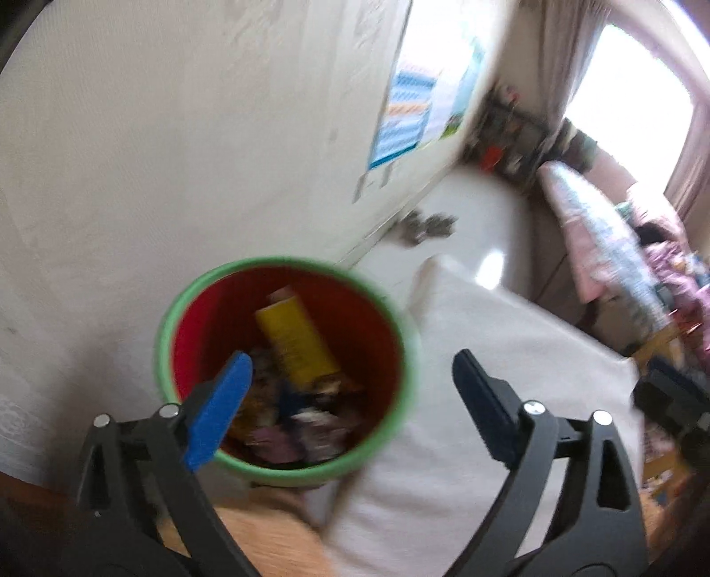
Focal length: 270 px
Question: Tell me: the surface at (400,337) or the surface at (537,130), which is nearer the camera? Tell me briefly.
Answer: Closer: the surface at (400,337)

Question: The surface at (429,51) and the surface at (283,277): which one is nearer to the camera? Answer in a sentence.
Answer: It's the surface at (283,277).

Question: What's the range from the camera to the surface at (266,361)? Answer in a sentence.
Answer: The surface at (266,361) sits about 38.4 centimeters away.

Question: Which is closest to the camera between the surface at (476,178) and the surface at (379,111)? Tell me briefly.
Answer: Looks like the surface at (379,111).

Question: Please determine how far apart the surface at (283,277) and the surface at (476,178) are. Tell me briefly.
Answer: About 214.1 centimeters.

